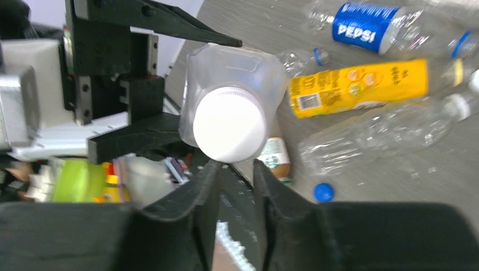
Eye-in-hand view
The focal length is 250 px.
After a left-right flip of the image, is the bottle @ (236, 76) to the left or right of the blue cap @ (323, 192)?
[1] left
[2] right
Answer: [2]
If a zoomed-in crop is centered on the bottle @ (236, 76) and I want it on the blue cap @ (323, 192) instead, which way do I slide the crop, right or left?
[1] right
[2] left
Answer: [1]
If the blue cap @ (323, 192) were moved to exactly where the white cap @ (230, 129) is, would it look bigger in the photo?
[1] no
[2] yes
Answer: [2]
